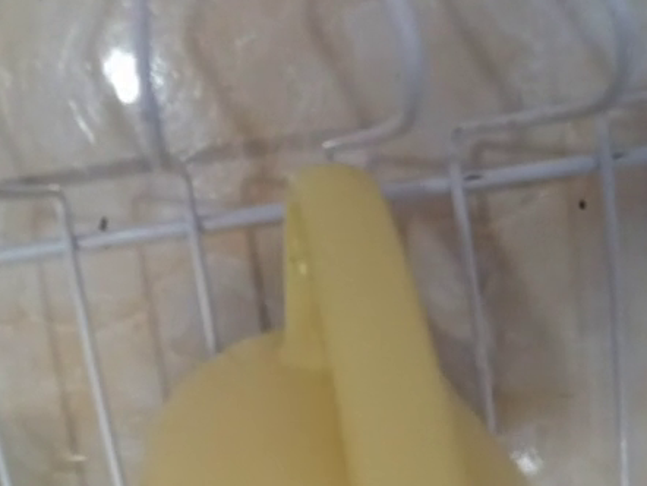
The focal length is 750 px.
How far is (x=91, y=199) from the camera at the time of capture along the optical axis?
0.188 meters

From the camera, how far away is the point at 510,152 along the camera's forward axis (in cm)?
18.1

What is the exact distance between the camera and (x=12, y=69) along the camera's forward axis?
185mm

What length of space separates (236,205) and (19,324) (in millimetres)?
69

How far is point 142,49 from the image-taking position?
182 millimetres

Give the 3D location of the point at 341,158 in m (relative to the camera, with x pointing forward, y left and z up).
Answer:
(0.184, -0.005, 0.021)

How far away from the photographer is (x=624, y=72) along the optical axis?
17.7 cm

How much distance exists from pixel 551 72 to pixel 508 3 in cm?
2.0

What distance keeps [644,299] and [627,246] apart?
0.048 feet

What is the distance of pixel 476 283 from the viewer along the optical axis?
7.34 inches

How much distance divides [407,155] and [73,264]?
0.091 m

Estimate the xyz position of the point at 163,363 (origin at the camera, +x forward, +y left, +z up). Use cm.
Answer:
(19.3, 4.2, -3.2)

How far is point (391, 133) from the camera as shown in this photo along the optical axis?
18.2 cm

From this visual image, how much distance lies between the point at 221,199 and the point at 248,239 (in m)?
0.012

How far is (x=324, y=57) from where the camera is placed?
7.11 inches

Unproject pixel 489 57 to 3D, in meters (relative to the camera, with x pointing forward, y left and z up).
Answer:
(0.178, -0.041, 0.045)

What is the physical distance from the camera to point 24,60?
0.604 feet
